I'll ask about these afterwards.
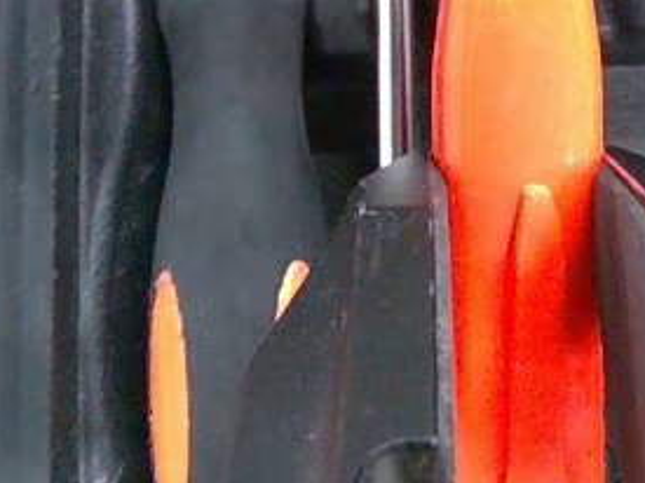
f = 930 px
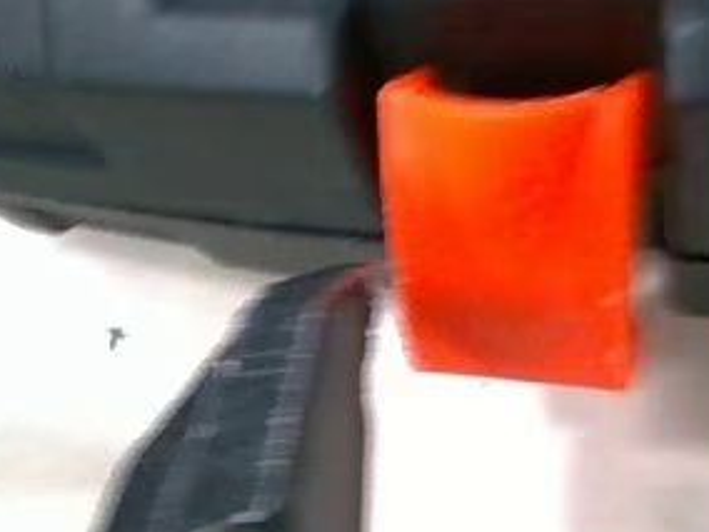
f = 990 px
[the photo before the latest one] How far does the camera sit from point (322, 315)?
72 mm
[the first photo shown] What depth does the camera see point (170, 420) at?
112 mm
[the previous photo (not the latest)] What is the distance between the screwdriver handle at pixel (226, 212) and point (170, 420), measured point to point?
25 mm
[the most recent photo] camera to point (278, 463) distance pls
66 mm
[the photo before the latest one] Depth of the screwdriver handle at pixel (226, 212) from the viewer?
107 mm
